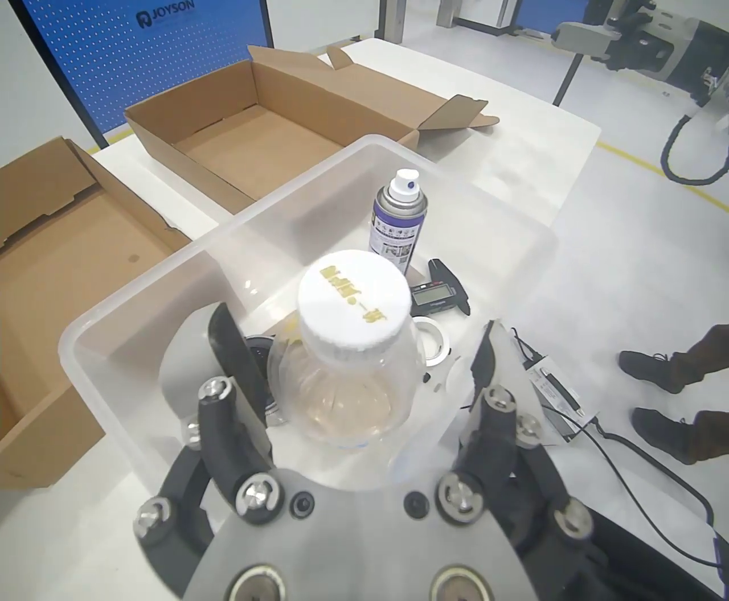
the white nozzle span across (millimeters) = 21
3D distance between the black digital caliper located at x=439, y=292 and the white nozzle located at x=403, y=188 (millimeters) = 114
